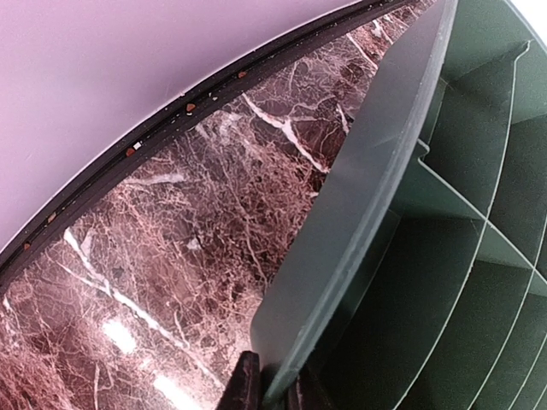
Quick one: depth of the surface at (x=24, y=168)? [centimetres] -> I'd say 16.4 cm.
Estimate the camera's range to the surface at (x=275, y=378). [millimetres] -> About 69 mm.
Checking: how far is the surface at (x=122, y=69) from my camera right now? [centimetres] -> 18.7 cm, roughly.
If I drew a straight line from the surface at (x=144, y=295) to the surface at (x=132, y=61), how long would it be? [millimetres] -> About 169 mm, straight-line.
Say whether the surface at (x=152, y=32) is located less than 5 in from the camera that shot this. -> No.
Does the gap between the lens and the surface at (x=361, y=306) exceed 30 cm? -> No.
